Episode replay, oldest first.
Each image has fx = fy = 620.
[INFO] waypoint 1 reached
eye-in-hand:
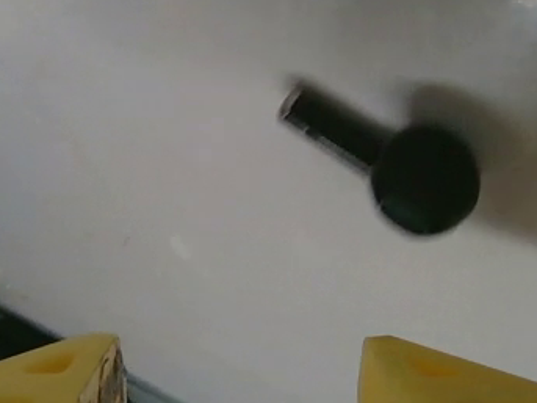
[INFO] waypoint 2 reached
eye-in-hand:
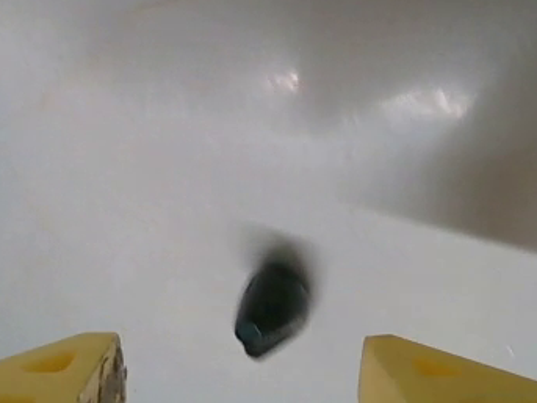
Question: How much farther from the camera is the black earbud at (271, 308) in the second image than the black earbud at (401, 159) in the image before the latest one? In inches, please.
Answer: 1.3 inches

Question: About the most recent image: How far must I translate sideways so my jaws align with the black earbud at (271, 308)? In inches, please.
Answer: right 0.2 inches

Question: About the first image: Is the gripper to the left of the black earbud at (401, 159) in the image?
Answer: yes

